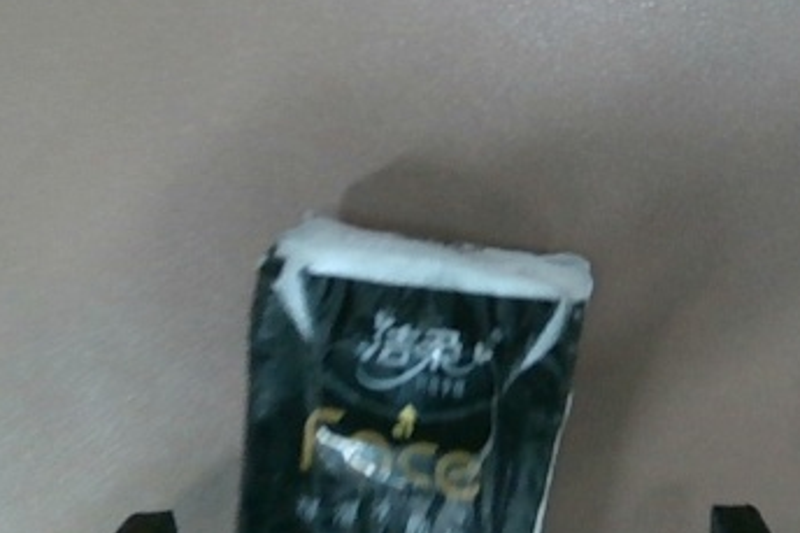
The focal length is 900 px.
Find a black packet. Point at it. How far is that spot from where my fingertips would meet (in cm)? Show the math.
Where the fingertips would meet: at (446, 524), depth ≈ 16.4 cm
Black packet: at (410, 396), depth ≈ 15.0 cm
Forward = object depth - fingertip depth = 15.0 - 16.4 = -1.4 cm
Right of the fingertips ≈ -0.5 cm
Down from the fingertips ≈ -2.7 cm
Total distance = √(forward² + right² + down²) = √((-1.4)² + (-0.5)² + (-2.7)²) = 3.1 cm
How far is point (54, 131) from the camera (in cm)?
17.4
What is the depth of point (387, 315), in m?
0.148
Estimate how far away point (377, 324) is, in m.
0.149
